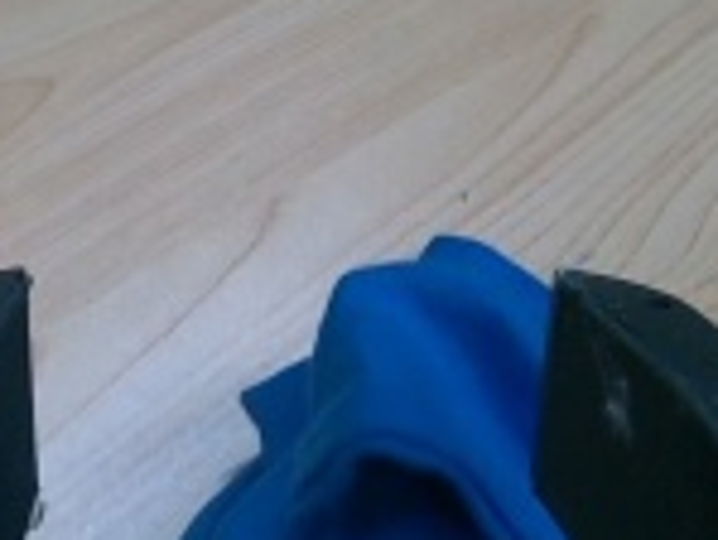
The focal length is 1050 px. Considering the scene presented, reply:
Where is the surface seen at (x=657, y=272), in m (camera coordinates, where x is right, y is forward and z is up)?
(0.064, 0.243, -0.001)

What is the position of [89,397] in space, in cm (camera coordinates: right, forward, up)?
(-5.2, 19.5, -2.5)

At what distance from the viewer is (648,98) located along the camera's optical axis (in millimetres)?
279

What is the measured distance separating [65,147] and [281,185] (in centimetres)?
5.0

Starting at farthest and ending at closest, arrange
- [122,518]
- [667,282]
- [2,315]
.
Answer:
[667,282] → [122,518] → [2,315]

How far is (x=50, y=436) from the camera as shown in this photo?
188mm

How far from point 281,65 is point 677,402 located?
0.20m

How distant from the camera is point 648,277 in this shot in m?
0.24

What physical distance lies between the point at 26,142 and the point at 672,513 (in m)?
0.18

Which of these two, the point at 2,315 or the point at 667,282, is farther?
the point at 667,282

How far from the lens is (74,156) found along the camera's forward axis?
23.2cm

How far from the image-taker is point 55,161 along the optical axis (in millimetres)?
230

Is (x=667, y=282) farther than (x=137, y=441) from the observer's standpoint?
Yes

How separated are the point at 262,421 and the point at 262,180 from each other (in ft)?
0.22

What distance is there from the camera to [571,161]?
10.22 inches

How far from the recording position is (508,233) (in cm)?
24.1

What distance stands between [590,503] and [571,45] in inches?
8.28

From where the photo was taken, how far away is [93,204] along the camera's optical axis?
0.22 meters

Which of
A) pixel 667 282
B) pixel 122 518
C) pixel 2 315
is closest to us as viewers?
pixel 2 315

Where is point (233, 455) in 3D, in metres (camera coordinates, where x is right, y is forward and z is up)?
(-0.024, 0.194, -0.035)

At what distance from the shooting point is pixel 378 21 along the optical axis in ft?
0.92

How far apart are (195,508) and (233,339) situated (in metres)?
0.04
